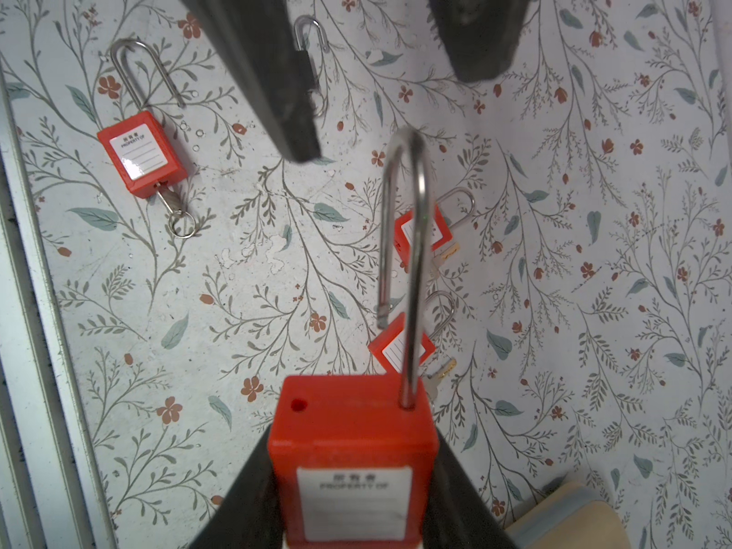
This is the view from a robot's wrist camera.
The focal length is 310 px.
Q: From this vantage point, how far off is point (x=715, y=259)? Reply in plain English.
A: It's about 38.0 cm away.
Q: Tell me how far into the scene the held padlock at (x=349, y=457) sits, measured from the camera. Reply in plain English.
A: 6.9 cm or so.
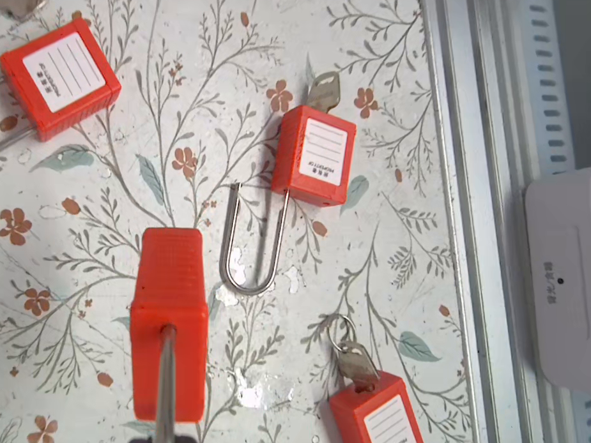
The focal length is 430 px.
Q: From this vantage point, how far off is the red padlock at (x=167, y=320)? Reply in plain English.
A: It's about 10.6 cm away.
Q: Tell me how far into the scene point (x=66, y=309) sits, measured from the camera. Reply in plain English.
A: 18.9 cm or so.
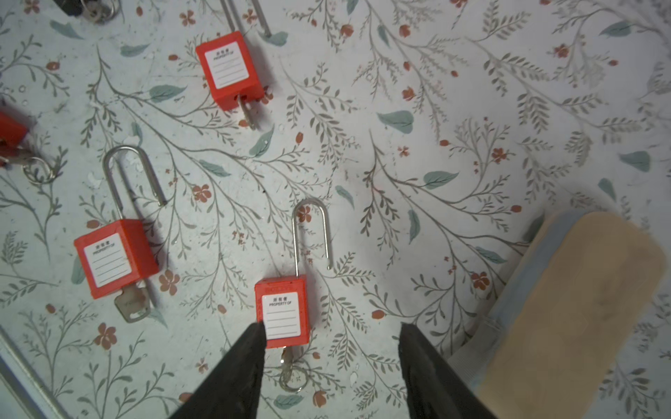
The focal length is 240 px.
Q: From this vantage point, how far off is the red padlock at (x=283, y=311)? Reply in plain English.
A: It's about 17.9 cm away.
Q: Tell me how far into the scene point (x=410, y=50) sits, measured from the camera. Reply in plain English.
A: 21.5 cm or so.
